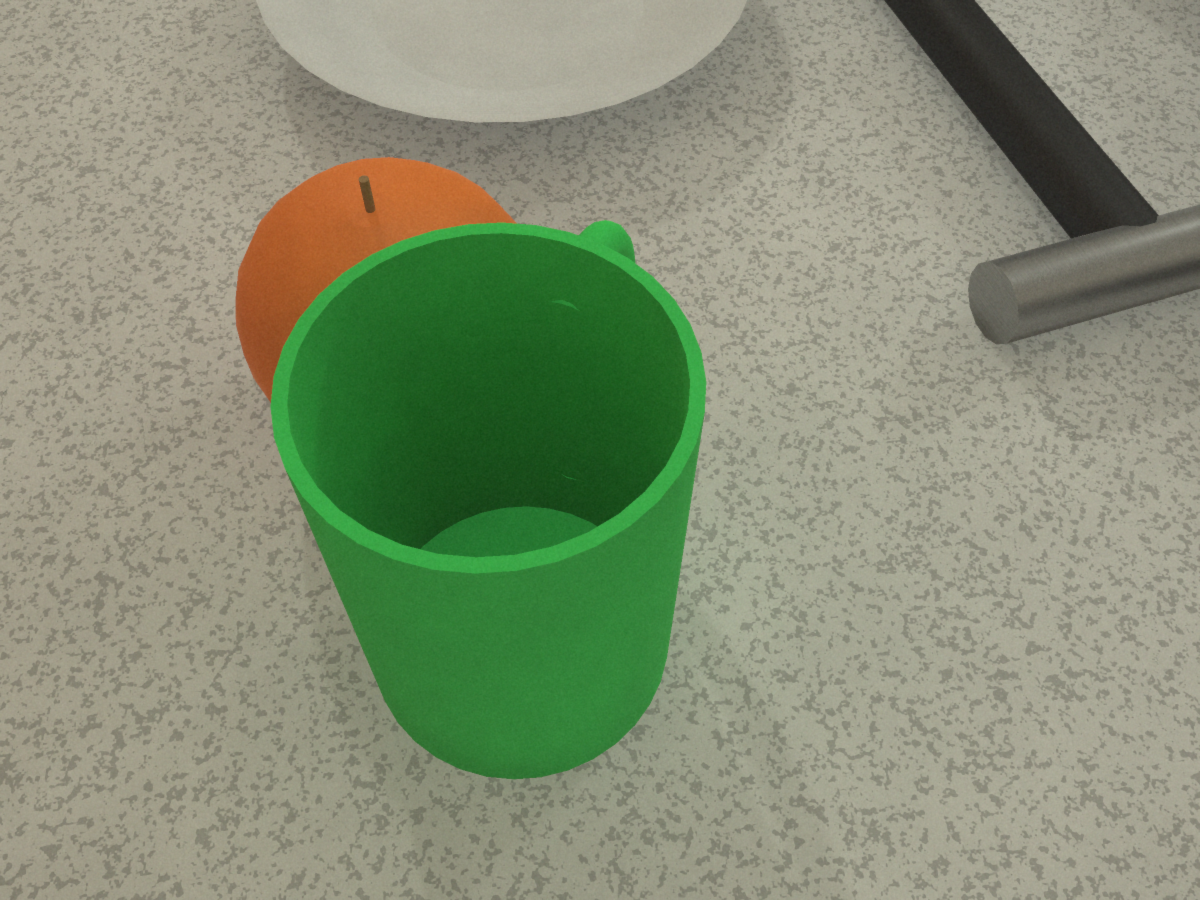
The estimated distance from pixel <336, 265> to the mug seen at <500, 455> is 6.4 cm.
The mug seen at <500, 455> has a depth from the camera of 29.3 cm.
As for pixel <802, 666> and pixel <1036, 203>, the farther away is pixel <1036, 203>.
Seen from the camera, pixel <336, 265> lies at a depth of 27.1 cm.
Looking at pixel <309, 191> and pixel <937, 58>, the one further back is pixel <937, 58>.
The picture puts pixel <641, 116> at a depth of 41.4 cm.
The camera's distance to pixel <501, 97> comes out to 40.8 cm.
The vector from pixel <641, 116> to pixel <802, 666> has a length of 22.1 cm.
